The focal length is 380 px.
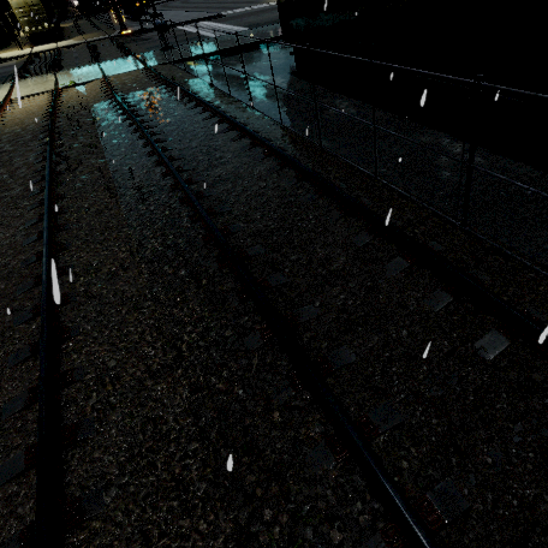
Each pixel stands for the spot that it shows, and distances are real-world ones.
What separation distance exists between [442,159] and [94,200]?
739cm

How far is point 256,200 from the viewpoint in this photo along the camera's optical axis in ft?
22.8

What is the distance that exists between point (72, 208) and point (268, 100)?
703 centimetres

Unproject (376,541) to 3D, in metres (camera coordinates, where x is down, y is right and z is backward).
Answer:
(1.87, 0.74, -2.88)

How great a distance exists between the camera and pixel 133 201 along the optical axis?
8.00 metres

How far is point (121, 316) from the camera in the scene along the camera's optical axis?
5.37 metres

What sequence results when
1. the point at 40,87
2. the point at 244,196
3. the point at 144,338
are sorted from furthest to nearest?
the point at 40,87 > the point at 244,196 > the point at 144,338

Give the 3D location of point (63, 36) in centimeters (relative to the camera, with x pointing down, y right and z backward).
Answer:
(-2648, -2321, -4260)

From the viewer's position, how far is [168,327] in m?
5.11

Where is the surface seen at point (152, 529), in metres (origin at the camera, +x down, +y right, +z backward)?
(1.97, -0.93, -3.37)

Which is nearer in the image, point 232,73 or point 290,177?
point 290,177

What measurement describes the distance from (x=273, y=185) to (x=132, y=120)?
7.11 meters

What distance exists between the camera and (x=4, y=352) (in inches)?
206

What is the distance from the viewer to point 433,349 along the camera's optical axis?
154 inches

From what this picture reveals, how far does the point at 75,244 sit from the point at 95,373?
10.1ft

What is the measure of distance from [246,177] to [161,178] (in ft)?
6.40

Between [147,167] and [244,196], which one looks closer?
[244,196]

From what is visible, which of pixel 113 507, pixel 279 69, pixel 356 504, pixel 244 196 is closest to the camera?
pixel 356 504

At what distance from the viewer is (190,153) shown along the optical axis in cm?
925

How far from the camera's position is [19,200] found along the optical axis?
886 cm

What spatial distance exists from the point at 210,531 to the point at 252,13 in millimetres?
42199

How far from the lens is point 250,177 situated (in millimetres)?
7706

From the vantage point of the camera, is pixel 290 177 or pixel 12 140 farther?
pixel 12 140
